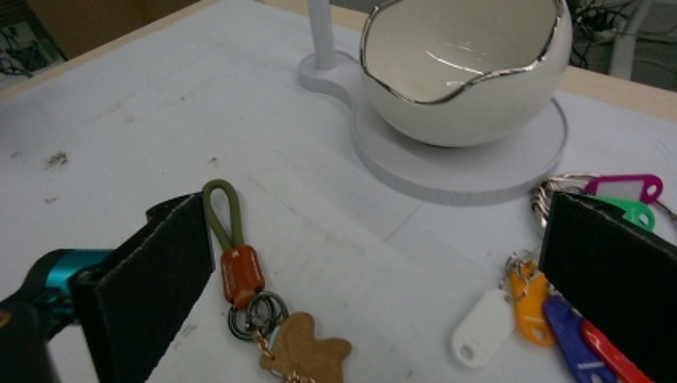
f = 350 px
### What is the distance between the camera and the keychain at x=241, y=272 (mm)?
210 mm

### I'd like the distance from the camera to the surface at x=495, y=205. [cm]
23.8 cm

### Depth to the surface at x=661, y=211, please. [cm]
22.1 cm

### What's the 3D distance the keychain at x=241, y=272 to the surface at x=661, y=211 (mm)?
268 mm

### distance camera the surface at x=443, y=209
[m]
0.240 m

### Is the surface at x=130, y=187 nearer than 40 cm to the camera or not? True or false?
true

